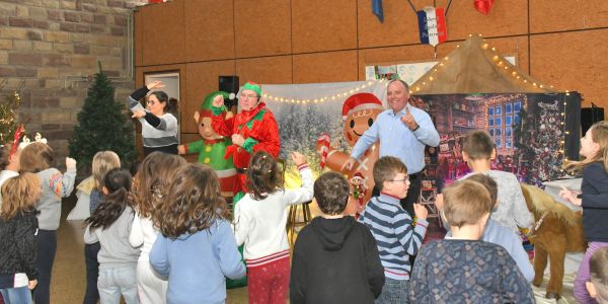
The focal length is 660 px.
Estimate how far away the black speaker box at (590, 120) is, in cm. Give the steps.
Opposite edges: (583, 107), (583, 135)
Physical size ≈ 25.0 cm
Apparent size = 135 - 107 = 28 px
Depth = focal length × physical size / apparent size = 660 × 25.0 / 28 = 589.3 cm
